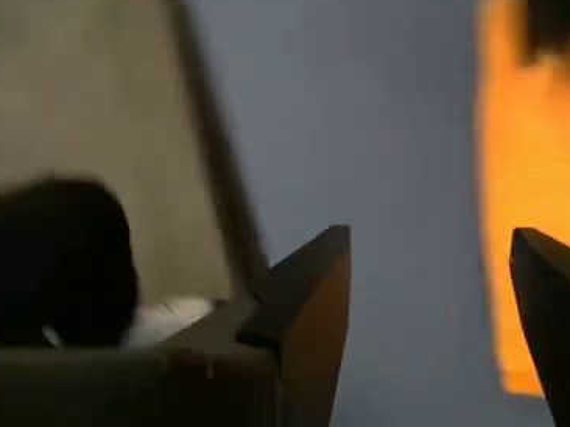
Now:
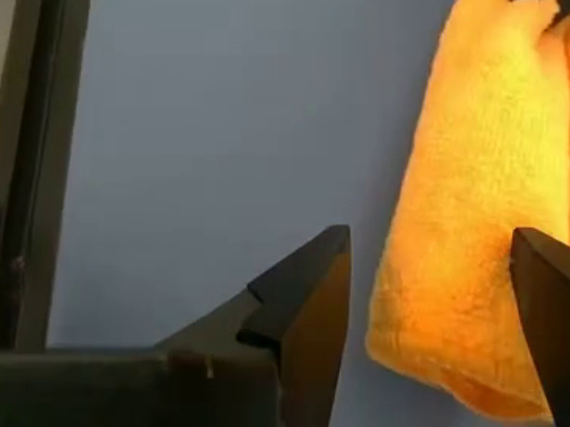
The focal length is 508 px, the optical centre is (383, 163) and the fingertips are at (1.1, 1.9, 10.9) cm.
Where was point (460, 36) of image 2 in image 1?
[490, 114]
